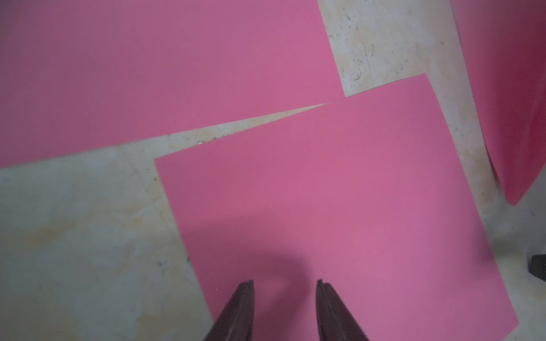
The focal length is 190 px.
In the wrist camera image, what side-to-side and up-down translation aligns the tool tip with the pink paper at (332, 194) (inches)? Leave out the unit. Positive means right and down.

1.3, -1.2

How much approach distance remains between the fingertips and the pink paper at (332, 194) (inches)? Leave out the unit.

1.2

